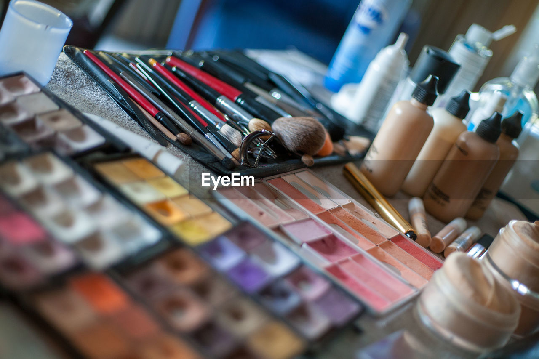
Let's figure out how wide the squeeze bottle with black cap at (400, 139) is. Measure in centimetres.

3.4

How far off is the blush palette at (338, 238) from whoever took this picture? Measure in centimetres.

43.9

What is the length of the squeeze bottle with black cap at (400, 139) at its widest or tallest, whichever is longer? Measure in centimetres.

9.6

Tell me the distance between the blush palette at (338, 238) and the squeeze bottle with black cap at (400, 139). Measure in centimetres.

11.1

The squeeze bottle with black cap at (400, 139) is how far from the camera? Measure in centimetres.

50.7

